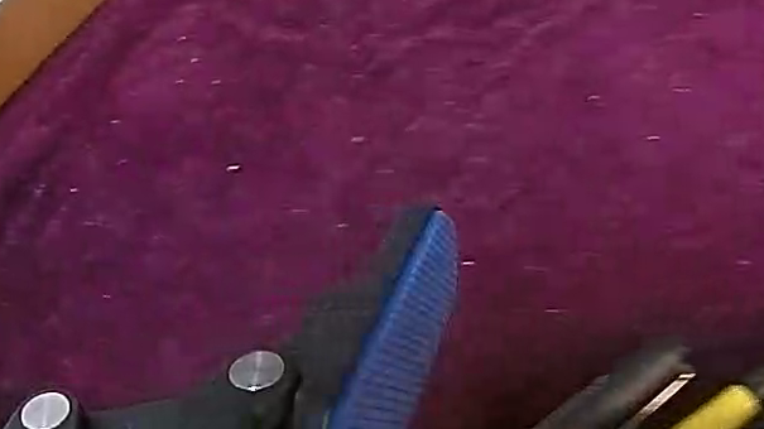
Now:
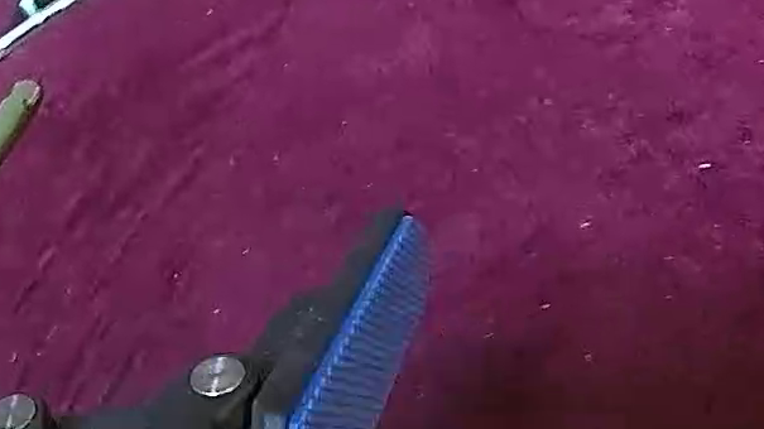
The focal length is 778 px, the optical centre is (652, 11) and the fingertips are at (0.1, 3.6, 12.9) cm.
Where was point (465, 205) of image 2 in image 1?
out of view
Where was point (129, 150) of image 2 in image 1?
out of view
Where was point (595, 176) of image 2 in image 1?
out of view
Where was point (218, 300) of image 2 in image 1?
[657, 134]
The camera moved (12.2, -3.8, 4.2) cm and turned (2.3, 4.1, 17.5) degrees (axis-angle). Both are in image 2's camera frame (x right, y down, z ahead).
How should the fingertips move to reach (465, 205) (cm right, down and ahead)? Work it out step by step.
Match in image 1: out of view, so can't triangulate
Depth ~ 20.6 cm
Right of the camera ~ -5.2 cm
Down from the camera ~ 5.4 cm
Offset = (right, down, depth) - fingertips = (-5.2, 5.4, 20.6) - (0.1, 3.6, 12.9) = (-5.3, 1.8, 7.7) cm
Between the fingers? no
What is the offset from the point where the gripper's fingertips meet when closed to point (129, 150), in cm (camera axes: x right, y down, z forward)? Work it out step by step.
Match in image 1: out of view, so can't triangulate
Depth ~ 24.2 cm
Right of the camera ~ -19.8 cm
Down from the camera ~ 5.3 cm
Offset = (right, down, depth) - fingertips = (-19.8, 5.3, 24.2) - (0.1, 3.6, 12.9) = (-19.9, 1.7, 11.3) cm
Between the fingers? no
